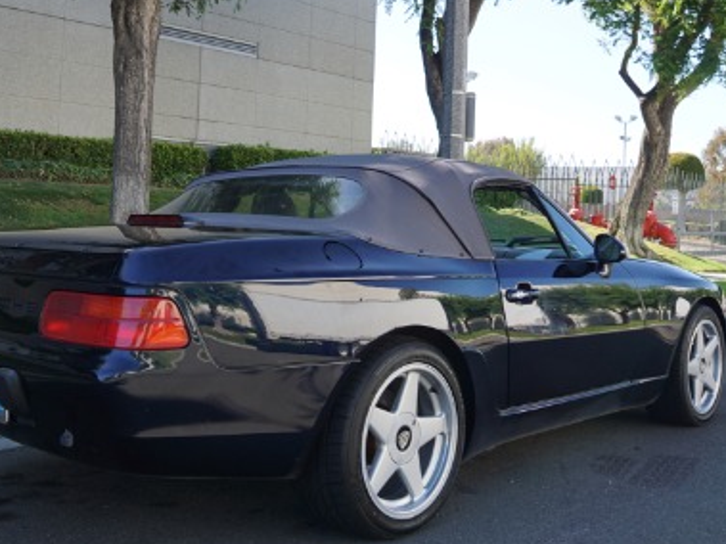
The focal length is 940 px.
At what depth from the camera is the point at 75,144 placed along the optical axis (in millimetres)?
16196

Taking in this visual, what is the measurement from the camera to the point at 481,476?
4548mm

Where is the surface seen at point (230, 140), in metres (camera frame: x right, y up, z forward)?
(-2.96, 2.94, 20.96)

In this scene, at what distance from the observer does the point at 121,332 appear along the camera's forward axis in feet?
9.96

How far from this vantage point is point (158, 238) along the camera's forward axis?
11.2 ft

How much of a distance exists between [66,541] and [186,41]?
17.7 meters

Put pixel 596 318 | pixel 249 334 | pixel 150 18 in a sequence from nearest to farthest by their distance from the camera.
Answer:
pixel 249 334
pixel 596 318
pixel 150 18

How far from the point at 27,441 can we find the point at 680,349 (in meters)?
3.74

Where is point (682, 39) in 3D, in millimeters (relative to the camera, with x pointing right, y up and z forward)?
(5968, 4351, 17924)

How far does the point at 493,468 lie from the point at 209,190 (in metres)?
1.95

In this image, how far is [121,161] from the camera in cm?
965

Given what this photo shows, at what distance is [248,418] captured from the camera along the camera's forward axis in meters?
3.19

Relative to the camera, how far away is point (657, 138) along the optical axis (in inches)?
763

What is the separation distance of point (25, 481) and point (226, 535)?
3.73 feet

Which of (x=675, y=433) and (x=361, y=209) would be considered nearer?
(x=361, y=209)

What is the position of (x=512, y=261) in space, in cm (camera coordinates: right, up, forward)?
(68, 5, 430)

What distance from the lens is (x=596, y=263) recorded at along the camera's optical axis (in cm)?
480

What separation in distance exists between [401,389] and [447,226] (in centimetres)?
80

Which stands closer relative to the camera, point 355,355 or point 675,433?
point 355,355

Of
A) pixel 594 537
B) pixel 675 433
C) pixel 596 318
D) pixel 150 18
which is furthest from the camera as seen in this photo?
pixel 150 18

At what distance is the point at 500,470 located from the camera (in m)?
4.66

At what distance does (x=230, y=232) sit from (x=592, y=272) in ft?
6.57
